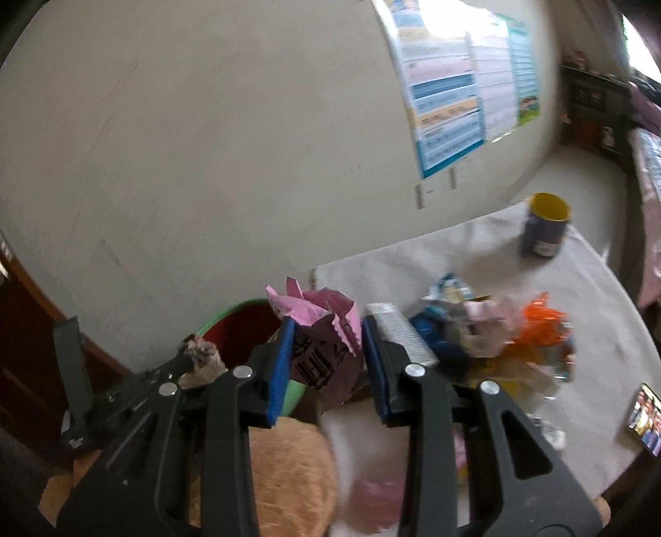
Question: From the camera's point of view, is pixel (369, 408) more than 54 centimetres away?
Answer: Nope

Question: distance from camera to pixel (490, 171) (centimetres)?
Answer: 86.5

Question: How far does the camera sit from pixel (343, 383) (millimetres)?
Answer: 112

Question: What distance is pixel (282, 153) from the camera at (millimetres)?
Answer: 482

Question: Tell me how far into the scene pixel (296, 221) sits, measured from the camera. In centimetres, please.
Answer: 57.5

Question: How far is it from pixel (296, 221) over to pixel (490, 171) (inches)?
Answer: 33.5

